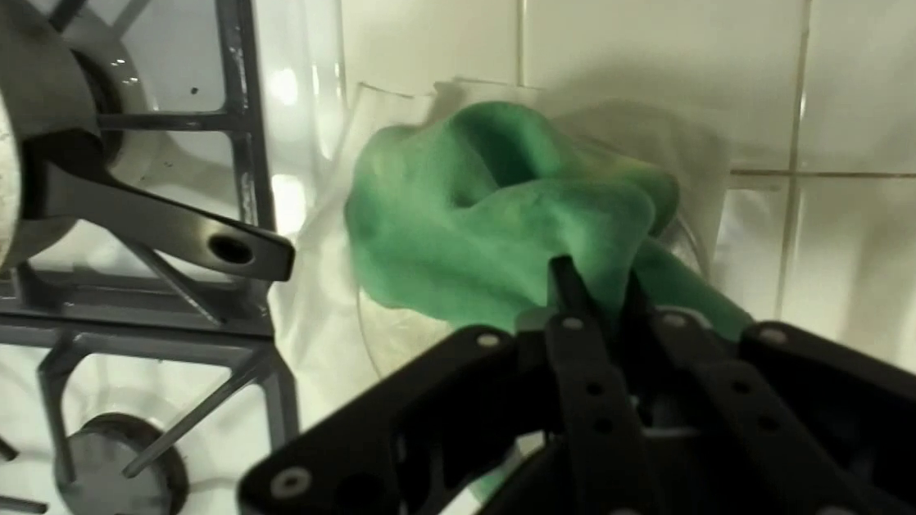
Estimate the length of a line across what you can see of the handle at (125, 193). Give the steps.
Real size ≈ 10.9 cm
Edge pixels: (33, 164), (294, 248)
Size in the image = √((294 - 33)² + (248 - 164)²) = 274 px
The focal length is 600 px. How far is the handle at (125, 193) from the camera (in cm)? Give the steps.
Depth = focal length × real size / size in the image = 600 × 10.9 / 274 = 23.9 cm
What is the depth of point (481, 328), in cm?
12.3
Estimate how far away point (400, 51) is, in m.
0.271
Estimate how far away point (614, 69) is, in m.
0.255
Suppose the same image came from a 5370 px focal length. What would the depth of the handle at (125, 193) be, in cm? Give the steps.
Depth = focal length × real size / size in the image = 5370 × 10.9 / 274 = 213.6 cm
